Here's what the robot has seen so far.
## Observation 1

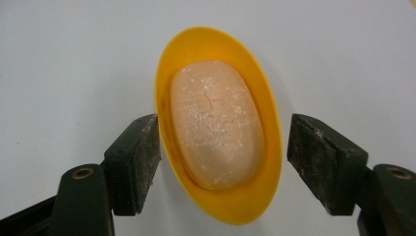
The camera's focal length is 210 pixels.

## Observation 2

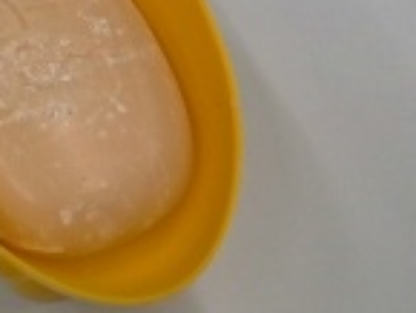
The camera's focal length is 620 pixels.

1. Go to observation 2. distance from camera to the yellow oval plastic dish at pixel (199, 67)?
0.14m.
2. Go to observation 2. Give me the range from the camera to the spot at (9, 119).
0.12m.
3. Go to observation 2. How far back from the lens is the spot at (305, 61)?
0.21m.
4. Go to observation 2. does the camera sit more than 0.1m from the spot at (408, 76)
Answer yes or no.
Yes.
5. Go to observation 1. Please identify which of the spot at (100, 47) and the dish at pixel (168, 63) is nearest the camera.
The dish at pixel (168, 63).
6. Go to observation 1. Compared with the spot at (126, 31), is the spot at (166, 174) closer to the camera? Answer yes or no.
Yes.
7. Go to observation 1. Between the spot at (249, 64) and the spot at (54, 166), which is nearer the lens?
The spot at (249, 64).
